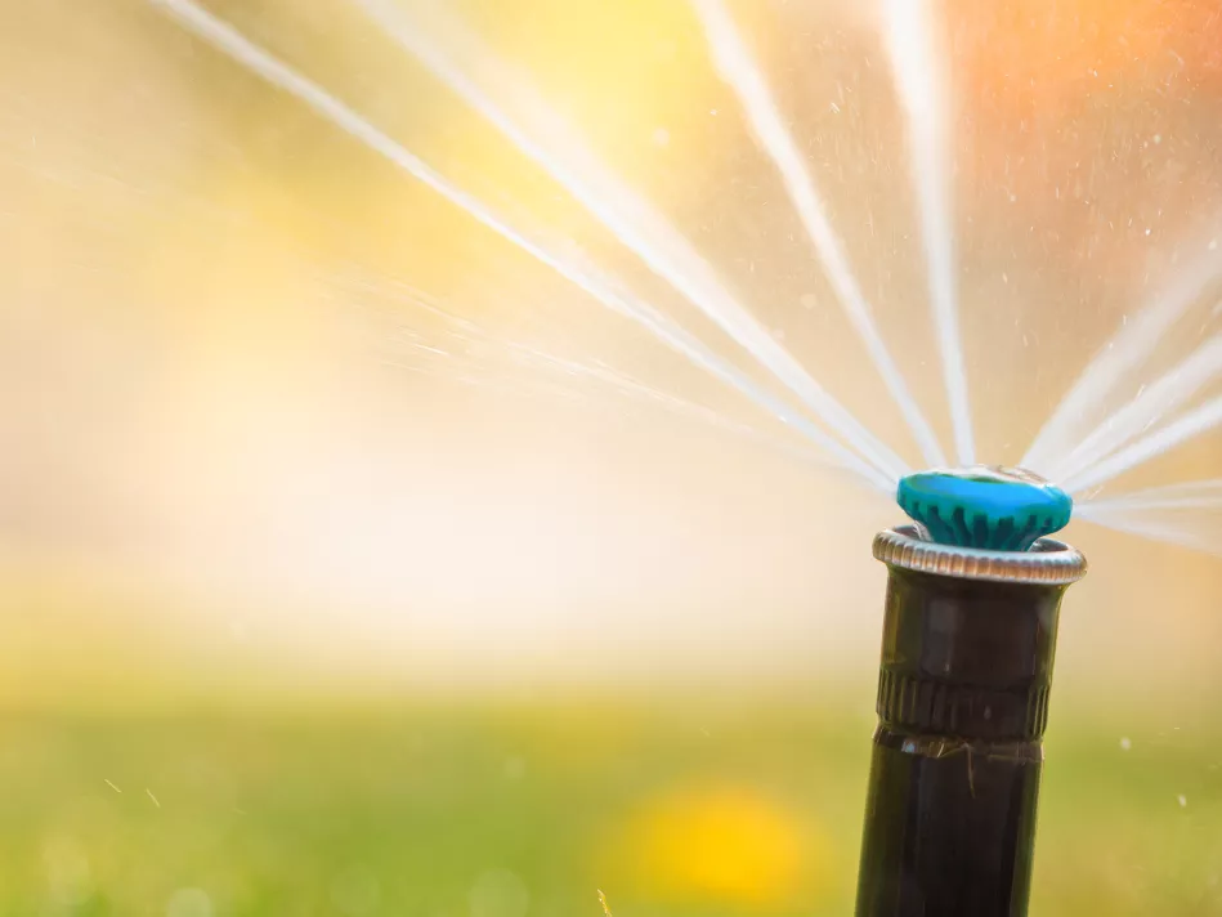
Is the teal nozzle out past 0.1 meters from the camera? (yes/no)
yes
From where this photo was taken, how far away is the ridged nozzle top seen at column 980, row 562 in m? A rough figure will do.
0.22
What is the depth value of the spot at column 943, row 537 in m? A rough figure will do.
0.22
